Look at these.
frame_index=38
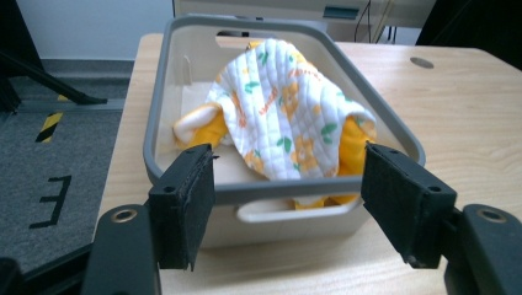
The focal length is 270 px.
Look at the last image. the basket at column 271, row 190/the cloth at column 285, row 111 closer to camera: The basket
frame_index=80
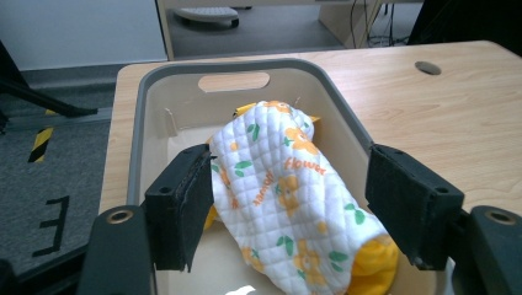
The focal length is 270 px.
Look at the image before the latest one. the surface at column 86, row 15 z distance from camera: 124.1 centimeters
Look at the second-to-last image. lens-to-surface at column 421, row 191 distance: 7.0 centimeters
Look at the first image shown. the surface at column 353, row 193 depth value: 17.0 centimeters
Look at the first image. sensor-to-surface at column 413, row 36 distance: 207.9 centimeters
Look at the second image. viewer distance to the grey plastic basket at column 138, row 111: 23.1 centimeters
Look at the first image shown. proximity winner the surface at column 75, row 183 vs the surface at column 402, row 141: The surface at column 402, row 141
